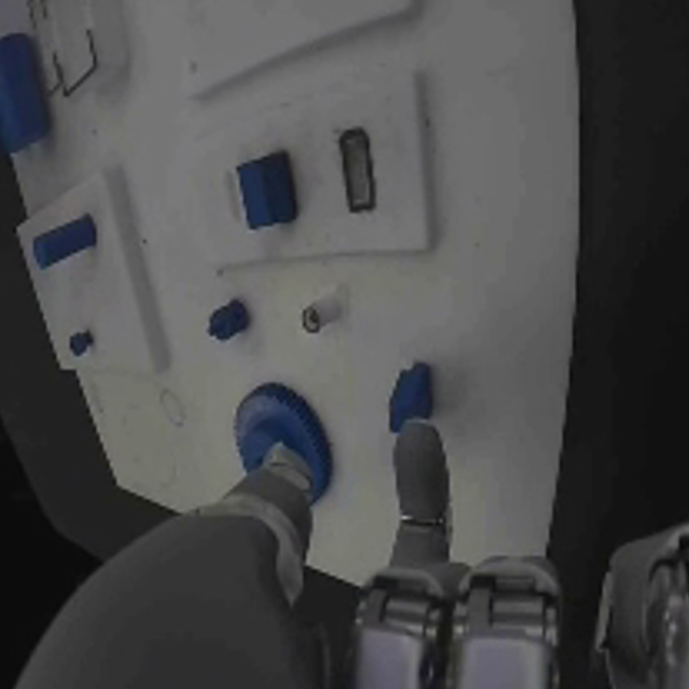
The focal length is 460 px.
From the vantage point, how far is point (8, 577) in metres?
1.125

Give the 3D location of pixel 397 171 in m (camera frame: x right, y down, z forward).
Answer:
(0.019, -0.050, 0.163)

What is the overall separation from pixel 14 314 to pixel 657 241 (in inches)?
21.27

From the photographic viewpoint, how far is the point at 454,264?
0.560 feet

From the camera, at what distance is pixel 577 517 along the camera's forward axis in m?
0.172

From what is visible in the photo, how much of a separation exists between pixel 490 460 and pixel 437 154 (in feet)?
0.332

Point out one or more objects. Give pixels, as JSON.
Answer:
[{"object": "board", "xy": [474, 18]}]

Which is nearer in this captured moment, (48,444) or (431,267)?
(431,267)

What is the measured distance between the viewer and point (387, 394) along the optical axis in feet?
0.677

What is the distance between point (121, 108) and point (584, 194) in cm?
23.1

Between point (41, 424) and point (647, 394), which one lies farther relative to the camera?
point (41, 424)

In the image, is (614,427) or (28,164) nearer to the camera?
(614,427)

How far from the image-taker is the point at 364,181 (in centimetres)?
17.0

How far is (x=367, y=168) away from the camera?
0.168 metres

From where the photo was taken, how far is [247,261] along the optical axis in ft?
0.712

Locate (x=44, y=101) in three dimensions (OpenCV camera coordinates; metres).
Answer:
(-0.196, -0.148, 0.266)

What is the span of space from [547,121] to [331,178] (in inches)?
3.15

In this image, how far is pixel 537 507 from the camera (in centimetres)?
18.1
